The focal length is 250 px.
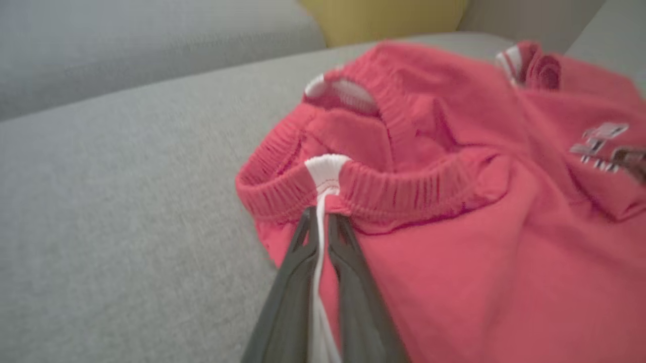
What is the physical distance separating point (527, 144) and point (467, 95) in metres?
0.04

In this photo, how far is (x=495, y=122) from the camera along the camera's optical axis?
0.13 m

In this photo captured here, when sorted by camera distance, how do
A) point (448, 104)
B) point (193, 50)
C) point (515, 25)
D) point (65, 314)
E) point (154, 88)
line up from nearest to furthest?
point (65, 314) → point (448, 104) → point (154, 88) → point (193, 50) → point (515, 25)

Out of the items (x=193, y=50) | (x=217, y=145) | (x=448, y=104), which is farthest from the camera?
(x=193, y=50)

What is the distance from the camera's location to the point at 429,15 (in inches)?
18.98

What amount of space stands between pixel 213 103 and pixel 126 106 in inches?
2.60

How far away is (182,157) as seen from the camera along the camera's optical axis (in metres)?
0.15

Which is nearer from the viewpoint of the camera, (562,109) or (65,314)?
(65,314)

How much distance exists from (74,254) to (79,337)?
4.0 cm

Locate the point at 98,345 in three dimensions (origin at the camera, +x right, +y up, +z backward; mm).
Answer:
(-89, -61, -92)

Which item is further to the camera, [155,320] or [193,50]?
[193,50]

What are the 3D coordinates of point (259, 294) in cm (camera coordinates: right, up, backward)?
(-2.9, -4.6, -11.0)

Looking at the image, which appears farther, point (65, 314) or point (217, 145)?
point (217, 145)

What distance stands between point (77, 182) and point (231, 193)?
0.296 feet

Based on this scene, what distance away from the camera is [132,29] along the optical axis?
318mm

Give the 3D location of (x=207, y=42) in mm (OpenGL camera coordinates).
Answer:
(-171, 221, -355)

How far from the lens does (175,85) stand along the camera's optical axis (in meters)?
0.21

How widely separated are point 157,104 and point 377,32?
0.42 metres

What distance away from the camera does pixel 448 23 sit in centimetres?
54.3

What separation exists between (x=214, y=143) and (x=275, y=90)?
0.08 metres

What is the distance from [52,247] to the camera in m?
0.11

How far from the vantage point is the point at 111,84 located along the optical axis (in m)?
0.31

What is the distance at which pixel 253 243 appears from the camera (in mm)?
124
